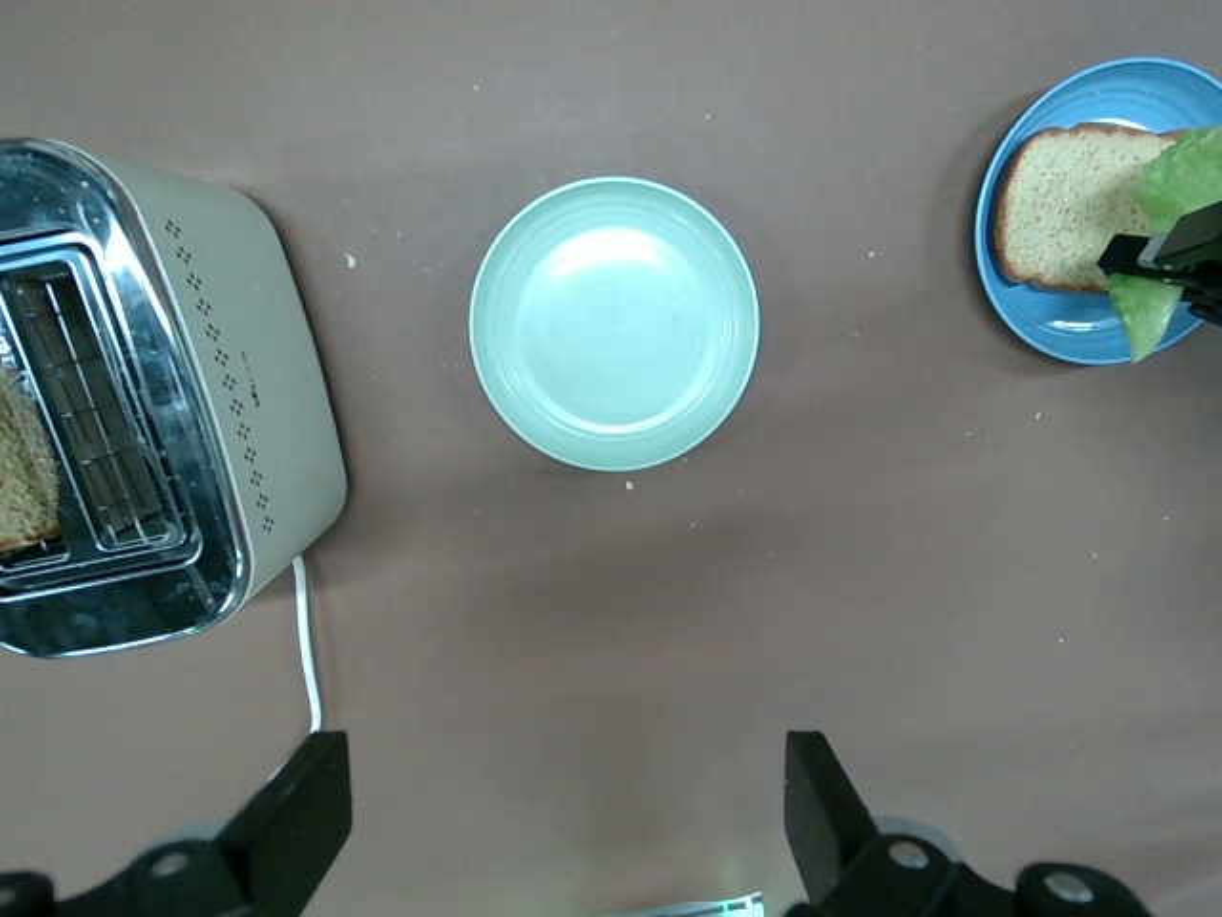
1. After trading the spots of the toaster and the lettuce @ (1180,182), which way would the lettuce have moved in the picture, right or left?
A) right
B) left
B)
2. Laying a cloth over one half of the frame, left or right, which half leaves the toaster covered?
A) left
B) right
A)
3. If this photo were cropped to just its left half, would most of the lettuce survive the crop?
A) yes
B) no
B)
